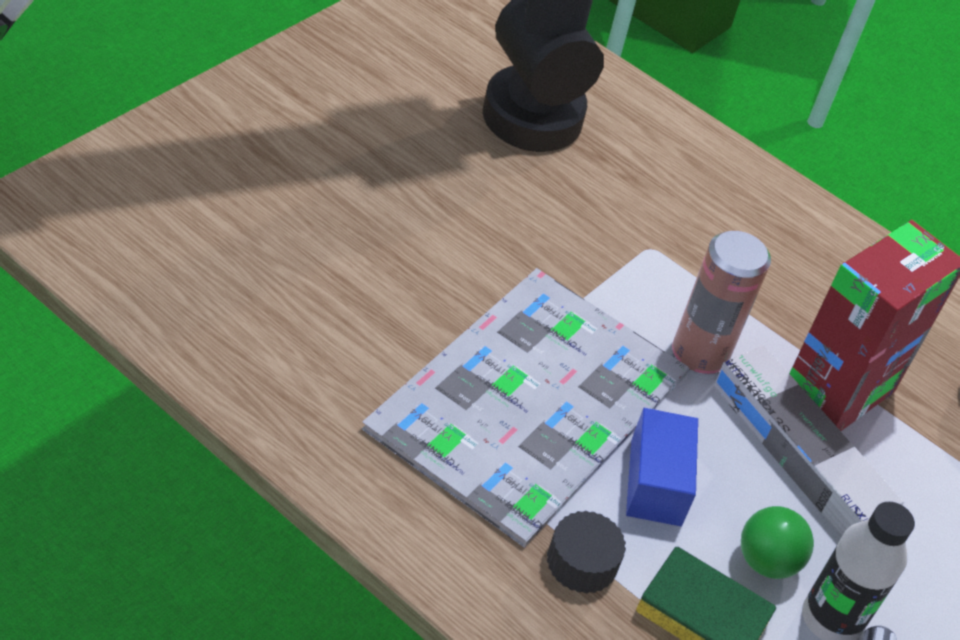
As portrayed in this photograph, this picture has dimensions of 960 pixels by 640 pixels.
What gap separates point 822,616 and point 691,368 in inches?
10.38

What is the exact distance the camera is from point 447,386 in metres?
1.25

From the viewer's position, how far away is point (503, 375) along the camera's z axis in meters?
1.27

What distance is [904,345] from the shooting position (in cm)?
124.8

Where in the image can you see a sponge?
[702, 602]

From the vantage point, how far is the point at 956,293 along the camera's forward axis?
4.710 feet

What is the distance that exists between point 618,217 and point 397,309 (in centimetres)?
25.6

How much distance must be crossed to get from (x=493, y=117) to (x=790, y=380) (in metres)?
0.41

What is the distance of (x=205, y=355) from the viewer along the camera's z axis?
124.6 cm

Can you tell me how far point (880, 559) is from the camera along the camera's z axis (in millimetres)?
1073

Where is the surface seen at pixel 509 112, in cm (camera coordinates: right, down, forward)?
(2.9, -20.4, 146.1)

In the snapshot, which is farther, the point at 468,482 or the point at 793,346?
the point at 793,346

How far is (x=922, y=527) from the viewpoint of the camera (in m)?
1.24

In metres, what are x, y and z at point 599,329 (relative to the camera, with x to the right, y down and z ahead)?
(0.106, 0.008, 1.319)

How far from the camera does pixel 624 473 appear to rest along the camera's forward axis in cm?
122.9

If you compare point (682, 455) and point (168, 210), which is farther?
point (168, 210)

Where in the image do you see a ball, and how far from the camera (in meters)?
[777,542], 1.142 meters

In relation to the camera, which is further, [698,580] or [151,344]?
[151,344]

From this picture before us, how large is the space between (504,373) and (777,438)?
236 millimetres
